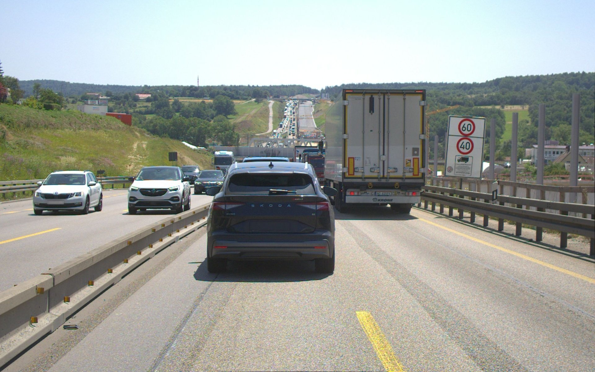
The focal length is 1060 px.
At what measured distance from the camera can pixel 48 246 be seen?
19.9 metres

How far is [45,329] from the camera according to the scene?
9158mm

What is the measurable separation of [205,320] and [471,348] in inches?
112

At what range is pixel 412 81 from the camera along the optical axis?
107ft

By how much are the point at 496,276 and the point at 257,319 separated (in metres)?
5.54

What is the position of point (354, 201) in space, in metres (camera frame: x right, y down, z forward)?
(1.95, 0.66, 35.45)

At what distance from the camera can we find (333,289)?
13314mm

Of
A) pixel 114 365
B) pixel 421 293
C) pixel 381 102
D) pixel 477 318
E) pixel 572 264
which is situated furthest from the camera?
pixel 381 102

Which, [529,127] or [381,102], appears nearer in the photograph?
[381,102]

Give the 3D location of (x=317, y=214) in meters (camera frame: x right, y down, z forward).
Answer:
(0.29, 0.42, 14.08)

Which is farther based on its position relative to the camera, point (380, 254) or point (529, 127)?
point (529, 127)

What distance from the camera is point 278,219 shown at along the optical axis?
14034 millimetres

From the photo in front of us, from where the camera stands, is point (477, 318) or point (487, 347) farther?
point (477, 318)

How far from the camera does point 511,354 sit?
8823mm

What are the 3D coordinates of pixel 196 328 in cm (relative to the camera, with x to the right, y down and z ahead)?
(-94, 137, 1002)

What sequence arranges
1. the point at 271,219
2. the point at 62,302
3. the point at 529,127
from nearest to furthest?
1. the point at 62,302
2. the point at 271,219
3. the point at 529,127

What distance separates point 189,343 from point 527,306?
447 centimetres

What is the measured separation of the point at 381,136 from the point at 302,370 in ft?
82.7

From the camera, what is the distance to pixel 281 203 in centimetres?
1390

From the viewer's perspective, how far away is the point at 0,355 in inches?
296

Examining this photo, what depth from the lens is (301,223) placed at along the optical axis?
14089mm

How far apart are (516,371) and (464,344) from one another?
4.38 feet

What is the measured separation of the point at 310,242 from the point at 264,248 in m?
0.62
